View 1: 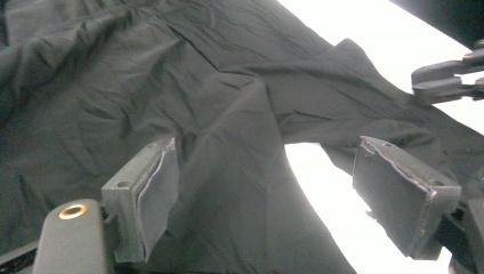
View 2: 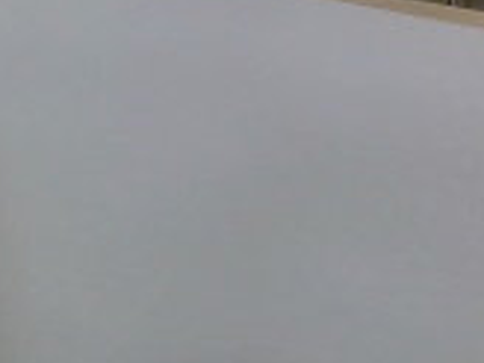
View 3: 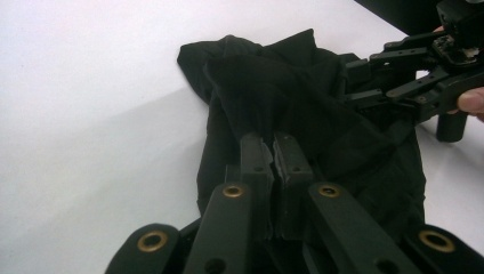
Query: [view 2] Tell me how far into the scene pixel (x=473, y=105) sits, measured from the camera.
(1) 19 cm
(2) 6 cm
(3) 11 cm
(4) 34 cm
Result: 4
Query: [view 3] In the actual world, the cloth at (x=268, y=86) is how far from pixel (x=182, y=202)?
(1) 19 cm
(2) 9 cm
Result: 2
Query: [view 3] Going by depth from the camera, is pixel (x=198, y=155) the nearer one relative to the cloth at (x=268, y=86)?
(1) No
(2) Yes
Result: 1
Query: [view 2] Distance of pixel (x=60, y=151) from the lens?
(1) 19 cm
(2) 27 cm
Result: 2
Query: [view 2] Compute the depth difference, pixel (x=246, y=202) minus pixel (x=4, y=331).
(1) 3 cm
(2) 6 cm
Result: 2
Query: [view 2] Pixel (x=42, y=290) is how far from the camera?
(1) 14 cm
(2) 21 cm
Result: 2
